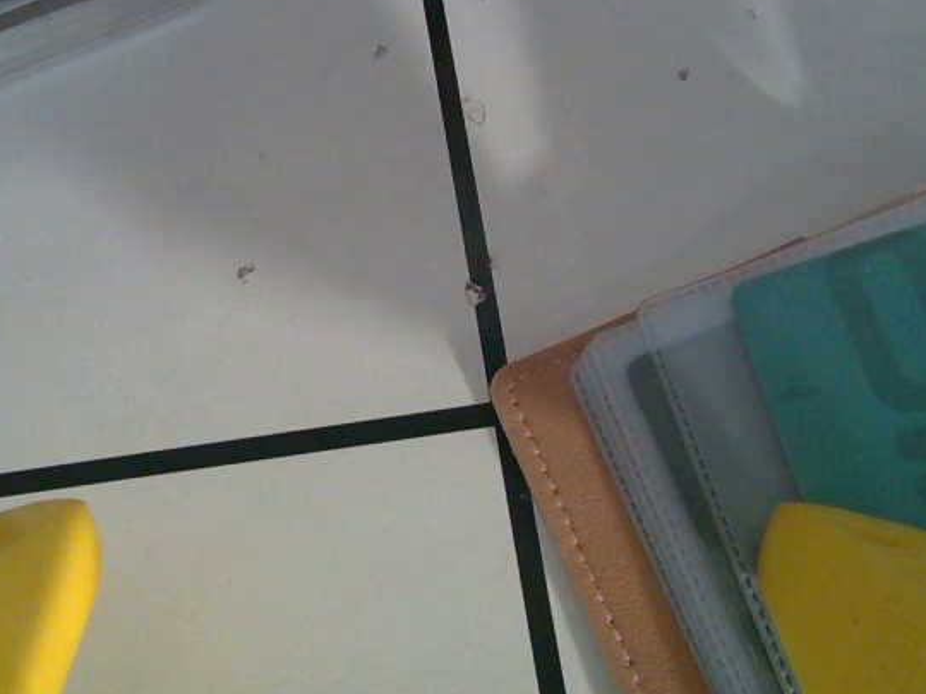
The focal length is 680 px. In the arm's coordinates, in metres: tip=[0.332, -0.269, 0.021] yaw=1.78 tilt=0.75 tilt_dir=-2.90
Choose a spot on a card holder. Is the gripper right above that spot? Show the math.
Card holder: at (563, 475)
Where the gripper would land: (432, 530)
Offset right in the picture ≈ 0.020 m
Offset up in the picture ≈ 0.009 m
Picture right, in the arm's axes = (cos(yaw), sin(yaw)) = (cos(1.78), sin(1.78)) = (-0.208, 0.978)
Picture up, in the arm's axes = (-sin(yaw), cos(yaw)) = (-0.978, -0.208)
Move = offset right × picture right + offset up × picture up = 0.020 × (-0.208, 0.978) + 0.009 × (-0.978, -0.208) = (-0.013, 0.018) m
Goal = tip + move = (0.332, -0.269) + (-0.013, 0.018) = (0.319, -0.251) m
Distance to move = √((-0.013)² + 0.018²) = 0.022 m
Lined up (within 0.02 m)? 0.022 ≥ 0.02, so no
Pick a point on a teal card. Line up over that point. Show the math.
Teal card: at (878, 372)
Where the gripper would land: (432, 530)
Offset right in the picture ≈ 0.067 m
Offset up in the picture ≈ 0.024 m
Picture right, in the arm's axes = (cos(yaw), sin(yaw)) = (cos(1.78), sin(1.78)) = (-0.208, 0.978)
Picture up, in the arm's axes = (-sin(yaw), cos(yaw)) = (-0.978, -0.208)
Move = offset right × picture right + offset up × picture up = 0.067 × (-0.208, 0.978) + 0.024 × (-0.978, -0.208) = (-0.037, 0.061) m
Goal = tip + move = (0.332, -0.269) + (-0.037, 0.061) = (0.295, -0.208) m
Distance to move = √((-0.037)² + 0.061²) = 0.071 m
Lined up already (within 0.02 m)? 0.071 ≥ 0.02, so no
